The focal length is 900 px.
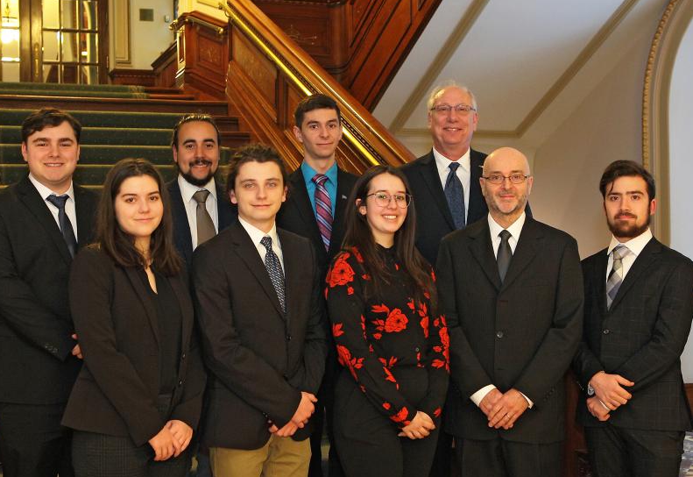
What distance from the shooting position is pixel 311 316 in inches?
111

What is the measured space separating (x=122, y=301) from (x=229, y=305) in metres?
0.34

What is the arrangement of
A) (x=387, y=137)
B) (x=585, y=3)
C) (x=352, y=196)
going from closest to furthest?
(x=352, y=196) → (x=387, y=137) → (x=585, y=3)

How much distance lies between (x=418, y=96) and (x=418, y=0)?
32.2 inches

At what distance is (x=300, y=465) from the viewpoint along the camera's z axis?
2766 mm

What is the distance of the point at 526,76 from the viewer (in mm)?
6133

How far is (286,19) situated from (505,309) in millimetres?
4747

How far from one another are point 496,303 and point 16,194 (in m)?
1.57

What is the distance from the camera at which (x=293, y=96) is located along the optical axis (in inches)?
213

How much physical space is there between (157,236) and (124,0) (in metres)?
8.84

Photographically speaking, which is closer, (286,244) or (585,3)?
(286,244)

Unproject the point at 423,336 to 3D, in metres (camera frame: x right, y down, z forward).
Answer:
(0.24, 0.30, 2.80)

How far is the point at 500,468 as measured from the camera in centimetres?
287

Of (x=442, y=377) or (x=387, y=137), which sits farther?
(x=387, y=137)

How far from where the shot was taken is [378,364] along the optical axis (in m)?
2.70

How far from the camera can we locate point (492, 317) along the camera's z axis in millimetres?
2888

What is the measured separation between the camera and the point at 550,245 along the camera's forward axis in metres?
2.93

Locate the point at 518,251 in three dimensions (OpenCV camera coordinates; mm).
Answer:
(561, 41, 2932)

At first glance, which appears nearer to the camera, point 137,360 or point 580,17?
point 137,360

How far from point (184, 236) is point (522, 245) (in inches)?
46.9

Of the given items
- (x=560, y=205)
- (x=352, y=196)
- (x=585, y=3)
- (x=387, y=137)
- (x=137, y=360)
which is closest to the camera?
(x=137, y=360)

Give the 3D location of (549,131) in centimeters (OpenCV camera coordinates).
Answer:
(153, -81, 675)

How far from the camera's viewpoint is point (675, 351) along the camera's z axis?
2808mm
